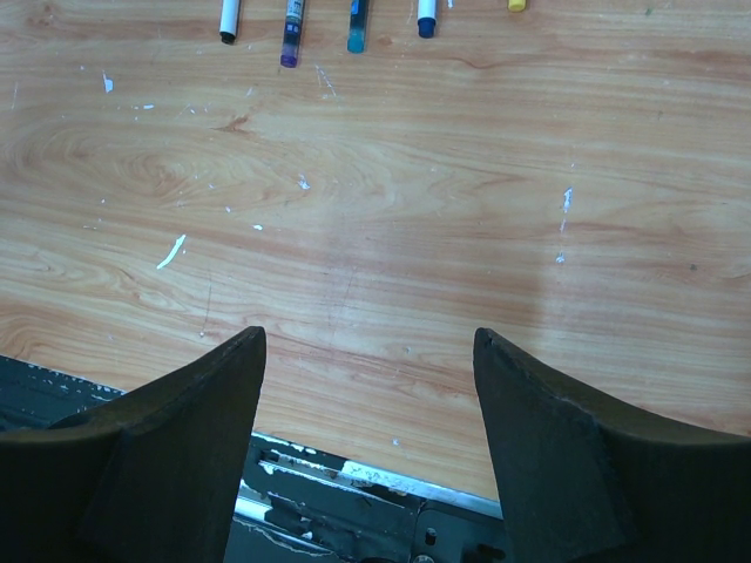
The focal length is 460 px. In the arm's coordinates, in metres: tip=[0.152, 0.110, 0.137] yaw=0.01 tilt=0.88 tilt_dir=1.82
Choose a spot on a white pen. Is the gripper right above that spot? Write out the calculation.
White pen: pixel (228, 29)
Where the gripper would land: (419, 306)
Gap right in the image ≈ -0.125 m
Gap up in the image ≈ 0.178 m
Image right, in the arm's axes = (cos(yaw), sin(yaw)) = (cos(0.01), sin(0.01)) = (1.000, 0.010)
Image up, in the arm's axes = (-sin(yaw), cos(yaw)) = (-0.010, 1.000)
Move = gap right × image right + gap up × image up = -0.125 × (1.000, 0.010) + 0.178 × (-0.010, 1.000) = (-0.127, 0.177) m
New position = tip + move = (0.152, 0.110) + (-0.127, 0.177) = (0.025, 0.287) m
Length of the move = √((-0.127)² + 0.177²) = 0.218 m
Lined up (within 0.02 m)? 0.218 ≥ 0.02, so no
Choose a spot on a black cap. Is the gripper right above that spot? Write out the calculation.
Black cap: pixel (426, 24)
Where the gripper would land: (419, 306)
Gap right in the image ≈ 0.006 m
Gap up in the image ≈ 0.163 m
Image right, in the arm's axes = (cos(yaw), sin(yaw)) = (cos(0.01), sin(0.01)) = (1.000, 0.010)
Image up, in the arm's axes = (-sin(yaw), cos(yaw)) = (-0.010, 1.000)
Move = gap right × image right + gap up × image up = 0.006 × (1.000, 0.010) + 0.163 × (-0.010, 1.000) = (0.004, 0.163) m
New position = tip + move = (0.152, 0.110) + (0.004, 0.163) = (0.156, 0.273) m
Length of the move = √(0.004² + 0.163²) = 0.163 m
Lined up (within 0.02 m)? 0.163 ≥ 0.02, so no
